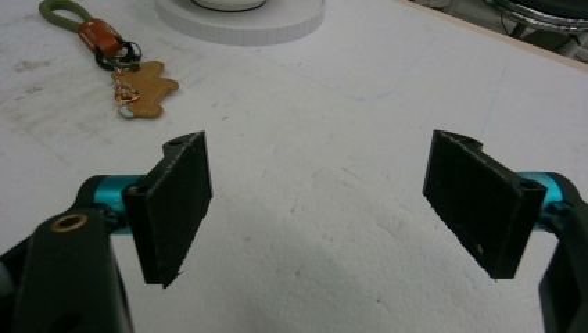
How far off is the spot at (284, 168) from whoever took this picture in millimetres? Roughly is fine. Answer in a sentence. From the look of it, the spot at (284, 168) is 175 millimetres from the camera.
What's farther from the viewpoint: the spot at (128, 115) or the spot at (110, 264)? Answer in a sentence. Depth comparison of the spot at (128, 115) and the spot at (110, 264): the farther is the spot at (128, 115).
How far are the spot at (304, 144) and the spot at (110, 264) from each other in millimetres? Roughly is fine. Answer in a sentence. In the real scene, the spot at (304, 144) and the spot at (110, 264) are separated by 142 millimetres, point to point.
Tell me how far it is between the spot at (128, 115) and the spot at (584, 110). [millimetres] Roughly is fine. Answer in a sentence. The distance of the spot at (128, 115) from the spot at (584, 110) is about 347 millimetres.
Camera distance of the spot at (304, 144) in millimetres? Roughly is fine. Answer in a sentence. In camera coordinates, the spot at (304, 144) has a depth of 188 millimetres.
